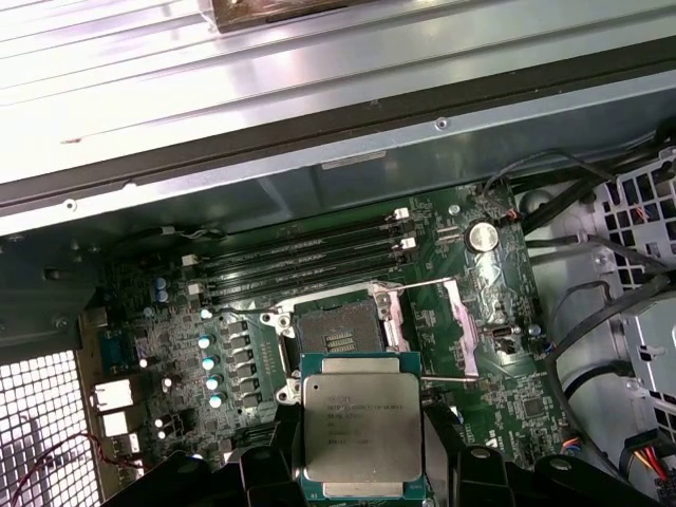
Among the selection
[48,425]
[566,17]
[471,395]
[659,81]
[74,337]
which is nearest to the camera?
[659,81]

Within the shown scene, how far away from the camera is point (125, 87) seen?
32.2 cm

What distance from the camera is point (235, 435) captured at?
29.0 cm

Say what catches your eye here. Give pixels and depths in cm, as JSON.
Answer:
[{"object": "cpu", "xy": [361, 427], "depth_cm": 15.0}, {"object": "green motherboard", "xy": [507, 390], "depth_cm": 28.9}, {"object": "thin locking levers", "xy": [444, 378], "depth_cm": 29.0}]

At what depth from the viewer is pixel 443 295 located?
11.55 inches

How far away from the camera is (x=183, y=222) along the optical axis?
24.8 cm

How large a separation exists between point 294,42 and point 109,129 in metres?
0.16

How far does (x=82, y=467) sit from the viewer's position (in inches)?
9.69

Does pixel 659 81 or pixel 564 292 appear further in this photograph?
pixel 564 292

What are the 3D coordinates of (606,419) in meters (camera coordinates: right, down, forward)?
(0.192, 0.115, 0.296)

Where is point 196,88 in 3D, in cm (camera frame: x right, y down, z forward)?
(-10.9, -13.2, 32.1)

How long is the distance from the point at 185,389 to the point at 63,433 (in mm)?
76

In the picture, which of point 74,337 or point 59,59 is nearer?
point 74,337

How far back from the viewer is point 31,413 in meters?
0.22

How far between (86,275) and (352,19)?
264mm

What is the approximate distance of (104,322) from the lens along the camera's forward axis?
27.3 cm

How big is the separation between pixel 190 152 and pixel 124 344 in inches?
7.93

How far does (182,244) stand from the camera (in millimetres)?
294
